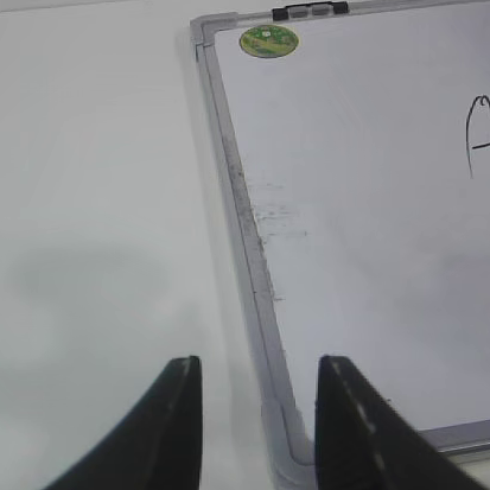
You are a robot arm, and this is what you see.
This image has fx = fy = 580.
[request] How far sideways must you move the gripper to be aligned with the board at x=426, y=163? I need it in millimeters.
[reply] right: 127 millimeters
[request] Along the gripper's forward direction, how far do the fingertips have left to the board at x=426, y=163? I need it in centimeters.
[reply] roughly 32.7 centimeters
